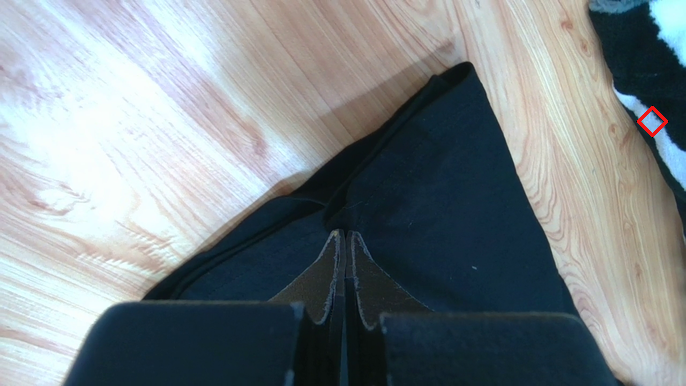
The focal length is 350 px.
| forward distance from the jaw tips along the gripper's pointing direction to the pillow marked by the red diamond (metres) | 0.096 |
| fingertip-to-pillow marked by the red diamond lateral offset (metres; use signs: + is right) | +0.192 |
